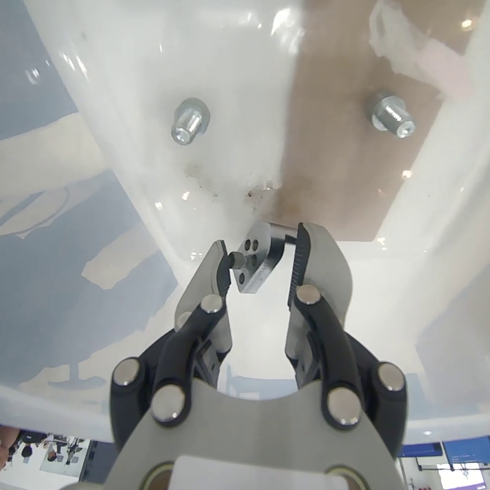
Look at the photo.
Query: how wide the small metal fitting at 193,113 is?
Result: 0.018 m
